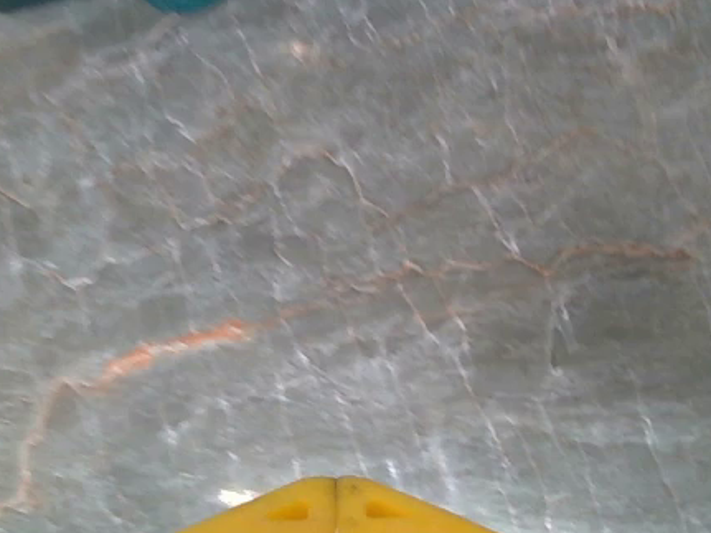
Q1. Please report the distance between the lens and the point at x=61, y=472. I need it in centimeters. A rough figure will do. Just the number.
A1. 20

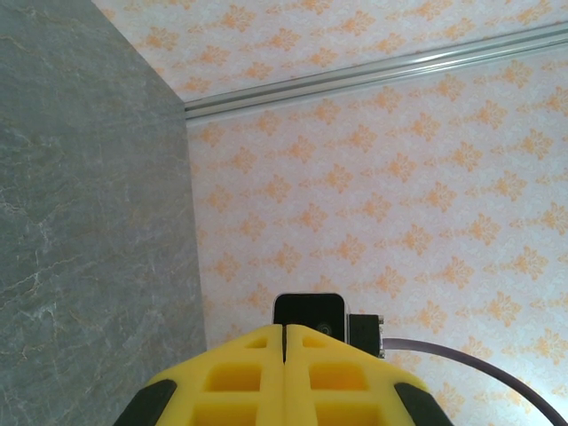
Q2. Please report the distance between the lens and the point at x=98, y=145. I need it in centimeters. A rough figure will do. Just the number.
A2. 40

